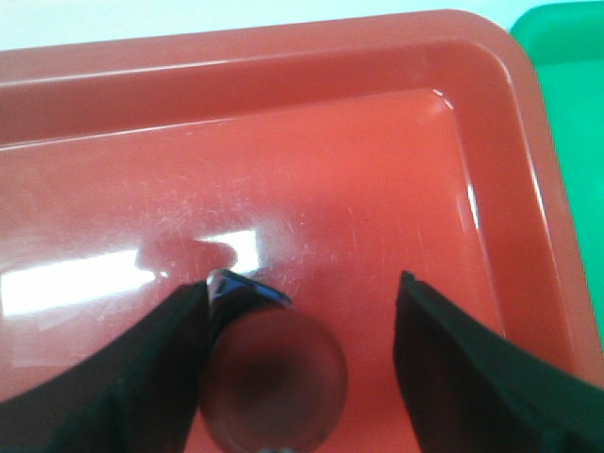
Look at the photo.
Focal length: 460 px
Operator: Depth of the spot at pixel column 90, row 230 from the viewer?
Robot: 17.9 centimetres.
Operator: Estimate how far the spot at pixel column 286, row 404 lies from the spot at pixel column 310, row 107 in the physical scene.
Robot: 13.1 centimetres.
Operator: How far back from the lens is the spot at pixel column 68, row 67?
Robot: 15.8 centimetres.
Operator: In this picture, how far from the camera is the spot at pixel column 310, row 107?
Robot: 20.4 centimetres.
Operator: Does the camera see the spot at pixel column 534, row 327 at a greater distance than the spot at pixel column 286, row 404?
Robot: Yes.
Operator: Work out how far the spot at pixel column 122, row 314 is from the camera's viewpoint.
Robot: 17.7 centimetres.
